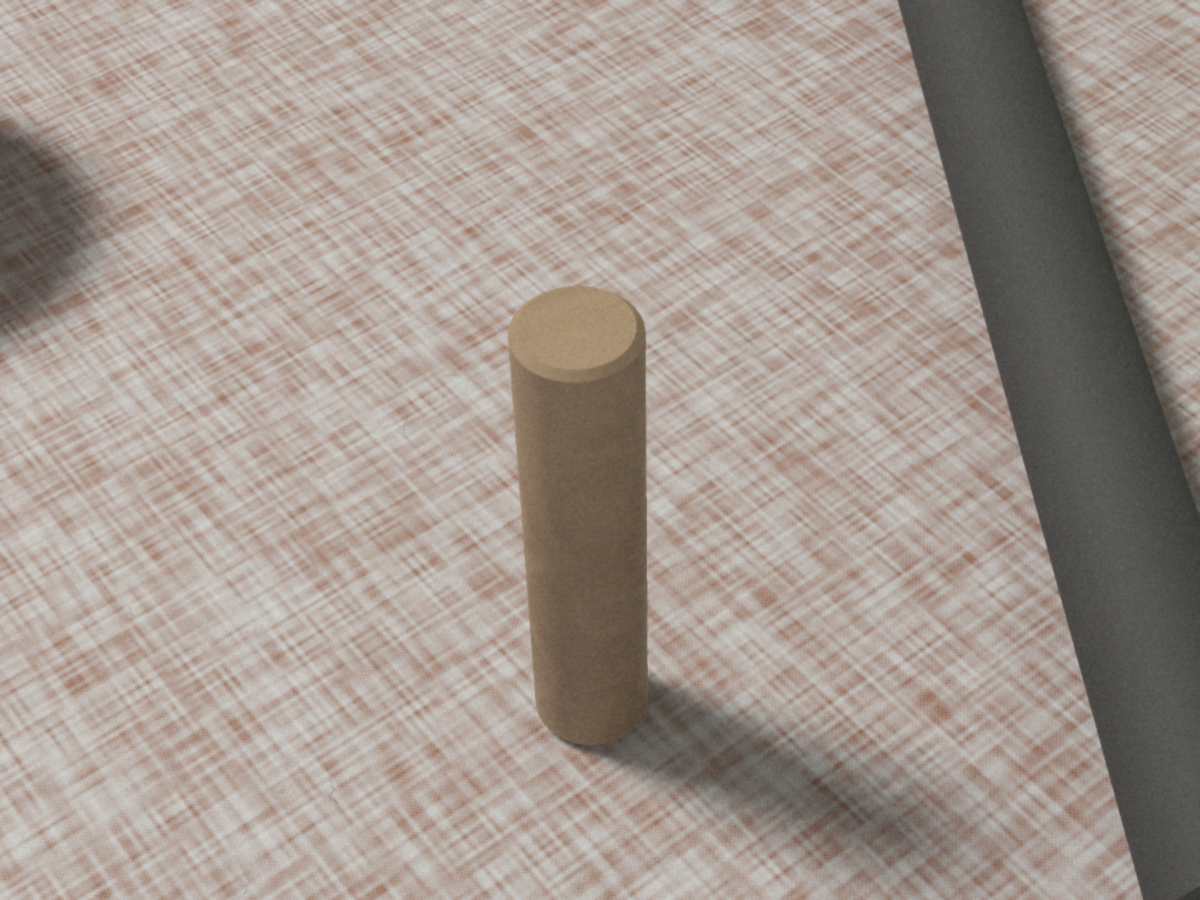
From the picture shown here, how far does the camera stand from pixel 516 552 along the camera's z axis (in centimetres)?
34.9

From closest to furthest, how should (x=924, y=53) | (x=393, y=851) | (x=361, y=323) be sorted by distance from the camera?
(x=393, y=851)
(x=361, y=323)
(x=924, y=53)

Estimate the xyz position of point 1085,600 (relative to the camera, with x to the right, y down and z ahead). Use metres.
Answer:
(0.076, 0.024, 0.315)

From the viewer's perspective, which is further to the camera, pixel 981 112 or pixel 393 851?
pixel 981 112

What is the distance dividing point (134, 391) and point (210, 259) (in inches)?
1.49

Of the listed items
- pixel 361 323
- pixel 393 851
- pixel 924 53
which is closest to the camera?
pixel 393 851

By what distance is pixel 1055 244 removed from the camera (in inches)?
14.26

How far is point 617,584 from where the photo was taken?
0.293 meters

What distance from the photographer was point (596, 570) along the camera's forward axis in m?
0.288

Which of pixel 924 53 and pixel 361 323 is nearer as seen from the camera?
pixel 361 323

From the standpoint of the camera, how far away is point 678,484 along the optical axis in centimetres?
35.9

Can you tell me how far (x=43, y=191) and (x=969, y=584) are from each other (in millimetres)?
208

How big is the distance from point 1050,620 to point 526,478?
0.347 feet

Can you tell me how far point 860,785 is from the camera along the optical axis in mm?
316

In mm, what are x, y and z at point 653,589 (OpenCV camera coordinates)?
(9, 24, 343)

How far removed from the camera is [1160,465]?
32.7 cm

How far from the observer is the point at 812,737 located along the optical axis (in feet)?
1.056

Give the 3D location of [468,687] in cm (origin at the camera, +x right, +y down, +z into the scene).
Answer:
(-2.2, 3.9, 33.0)

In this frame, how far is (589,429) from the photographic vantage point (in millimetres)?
267

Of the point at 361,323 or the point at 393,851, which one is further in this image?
the point at 361,323

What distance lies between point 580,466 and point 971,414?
121 mm
